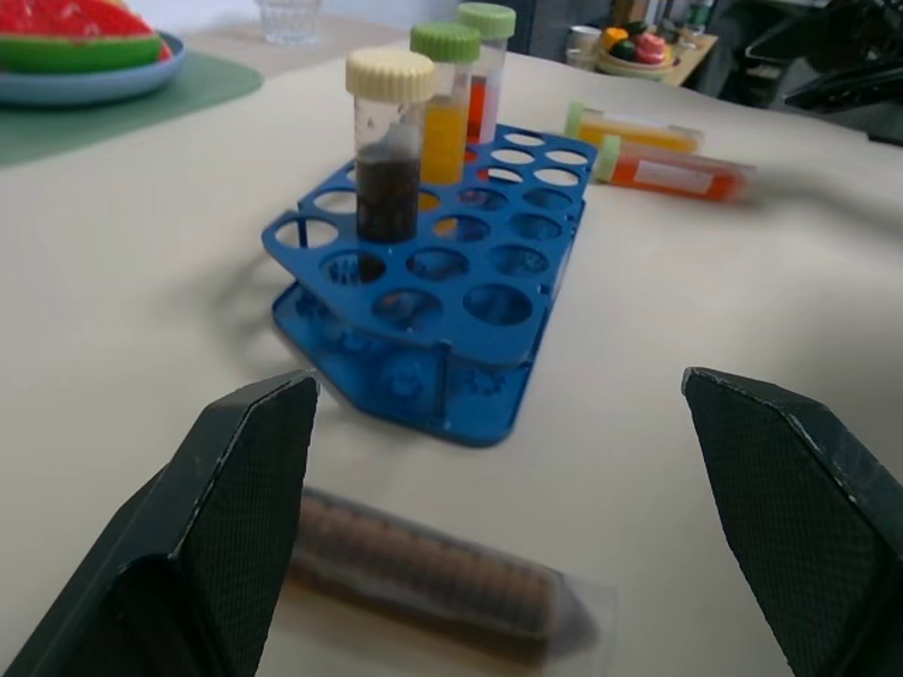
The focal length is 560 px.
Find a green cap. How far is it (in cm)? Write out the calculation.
Location: (449, 43)
Endpoints: (411, 43), (480, 43)
Size in pixels = 480 - 411 = 69 px
Actual size ≈ 3.3 cm
Depth = focal length × actual size / size in pixels = 560 × 3.3 / 69 = 26.8 cm
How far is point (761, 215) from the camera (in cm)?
41.7
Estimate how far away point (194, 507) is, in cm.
6.0
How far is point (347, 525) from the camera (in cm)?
17.0
